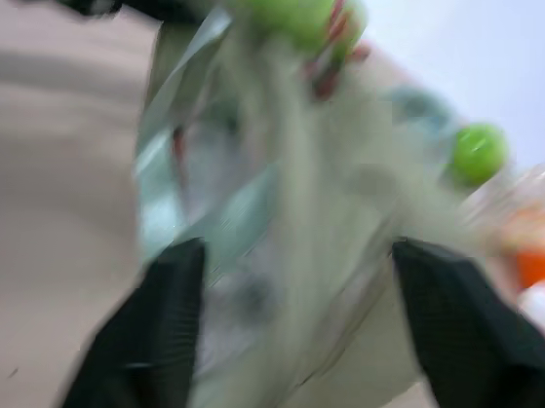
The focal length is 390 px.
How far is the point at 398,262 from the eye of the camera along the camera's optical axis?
0.316ft

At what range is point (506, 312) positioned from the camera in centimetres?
6.7

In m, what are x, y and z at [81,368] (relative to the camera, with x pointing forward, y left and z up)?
(0.062, 0.031, -0.027)

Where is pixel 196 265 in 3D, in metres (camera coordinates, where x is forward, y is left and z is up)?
(0.087, 0.017, -0.014)

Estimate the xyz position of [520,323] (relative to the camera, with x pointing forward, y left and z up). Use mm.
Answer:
(65, -42, -20)

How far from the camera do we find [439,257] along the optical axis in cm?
8.2

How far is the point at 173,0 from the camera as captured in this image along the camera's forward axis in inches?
8.49

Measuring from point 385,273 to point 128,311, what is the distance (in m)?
0.068

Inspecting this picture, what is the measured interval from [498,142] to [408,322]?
44.3 centimetres

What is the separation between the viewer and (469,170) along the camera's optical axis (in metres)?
0.451

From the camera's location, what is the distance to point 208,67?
183 millimetres

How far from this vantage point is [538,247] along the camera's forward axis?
0.347 meters

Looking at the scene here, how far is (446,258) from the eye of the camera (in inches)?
3.18

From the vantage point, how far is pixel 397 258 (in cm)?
9.6
